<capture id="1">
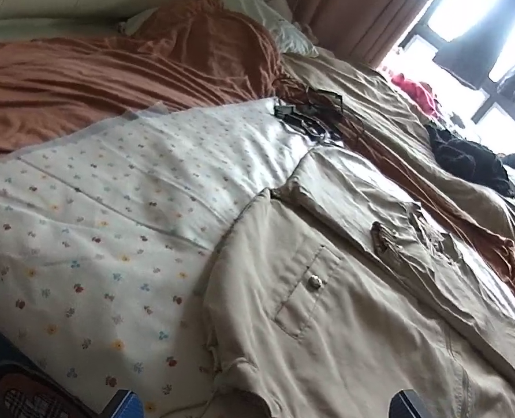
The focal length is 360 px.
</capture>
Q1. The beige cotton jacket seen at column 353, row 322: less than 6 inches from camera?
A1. No.

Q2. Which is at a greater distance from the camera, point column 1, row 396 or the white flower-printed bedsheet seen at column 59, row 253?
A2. Point column 1, row 396.

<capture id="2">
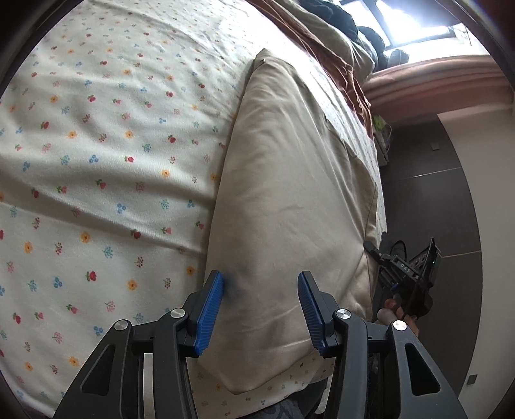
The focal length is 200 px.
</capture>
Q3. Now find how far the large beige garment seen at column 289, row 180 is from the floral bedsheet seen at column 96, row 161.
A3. 6.1 inches.

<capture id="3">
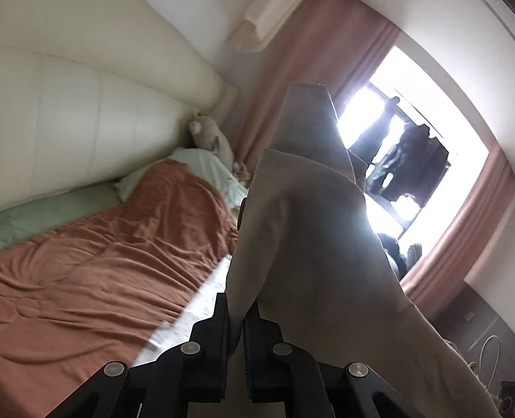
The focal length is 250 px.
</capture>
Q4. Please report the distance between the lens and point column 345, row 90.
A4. 57.7 inches.

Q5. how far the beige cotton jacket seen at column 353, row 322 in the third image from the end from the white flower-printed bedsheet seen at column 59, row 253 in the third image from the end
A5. 10.9 inches.

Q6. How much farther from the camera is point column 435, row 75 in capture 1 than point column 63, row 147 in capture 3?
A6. 68.1 inches.

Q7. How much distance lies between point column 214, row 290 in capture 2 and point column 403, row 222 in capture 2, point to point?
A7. 64.2 inches.

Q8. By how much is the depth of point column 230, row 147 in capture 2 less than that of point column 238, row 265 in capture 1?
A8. 4.6 inches.

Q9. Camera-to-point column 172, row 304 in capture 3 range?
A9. 20.8 inches.

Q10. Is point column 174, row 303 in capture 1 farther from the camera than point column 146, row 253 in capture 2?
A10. Yes.

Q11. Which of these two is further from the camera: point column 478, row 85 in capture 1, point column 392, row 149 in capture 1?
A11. Point column 478, row 85 in capture 1.

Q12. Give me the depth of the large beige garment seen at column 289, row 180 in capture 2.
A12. 6.7 inches.

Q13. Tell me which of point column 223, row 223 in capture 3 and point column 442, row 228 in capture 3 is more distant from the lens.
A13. Point column 442, row 228 in capture 3.

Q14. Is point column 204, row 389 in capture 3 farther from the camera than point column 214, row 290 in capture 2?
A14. No.

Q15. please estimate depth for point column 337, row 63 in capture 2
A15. 22.5 inches.

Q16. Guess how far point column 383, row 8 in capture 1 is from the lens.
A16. 55.8 inches.

